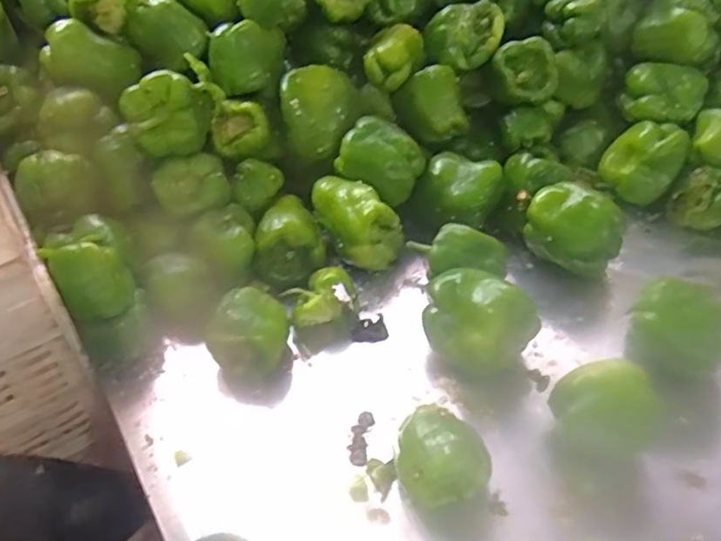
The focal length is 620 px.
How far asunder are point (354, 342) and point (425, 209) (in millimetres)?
204

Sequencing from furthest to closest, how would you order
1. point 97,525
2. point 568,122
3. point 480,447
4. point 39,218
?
point 568,122 → point 39,218 → point 97,525 → point 480,447

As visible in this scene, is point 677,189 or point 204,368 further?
point 677,189

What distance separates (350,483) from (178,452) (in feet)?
0.511

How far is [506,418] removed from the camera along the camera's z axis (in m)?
0.575

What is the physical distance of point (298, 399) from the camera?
0.602m

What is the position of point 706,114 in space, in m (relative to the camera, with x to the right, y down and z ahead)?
(0.415, -0.186, 0.747)

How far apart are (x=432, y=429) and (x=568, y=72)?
0.519 meters

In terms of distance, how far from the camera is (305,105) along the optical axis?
27.84 inches

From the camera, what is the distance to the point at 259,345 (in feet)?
1.912

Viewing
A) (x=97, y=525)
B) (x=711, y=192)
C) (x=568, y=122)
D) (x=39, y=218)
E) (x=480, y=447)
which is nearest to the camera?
(x=480, y=447)

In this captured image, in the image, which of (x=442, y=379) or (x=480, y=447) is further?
(x=442, y=379)

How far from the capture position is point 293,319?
0.640m

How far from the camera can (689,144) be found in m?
0.742

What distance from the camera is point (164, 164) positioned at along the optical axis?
0.667 meters

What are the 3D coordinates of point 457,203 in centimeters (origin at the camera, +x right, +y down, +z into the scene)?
(11.1, -7.7, 71.2)

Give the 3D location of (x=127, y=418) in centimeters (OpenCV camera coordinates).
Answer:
(-21.9, 13.9, 57.6)

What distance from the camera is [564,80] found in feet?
2.606

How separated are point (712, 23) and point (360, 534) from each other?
0.731m

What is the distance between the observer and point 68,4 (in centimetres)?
66.1

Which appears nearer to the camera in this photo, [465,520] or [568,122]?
[465,520]

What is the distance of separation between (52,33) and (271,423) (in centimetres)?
47.5

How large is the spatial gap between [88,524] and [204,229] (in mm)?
308
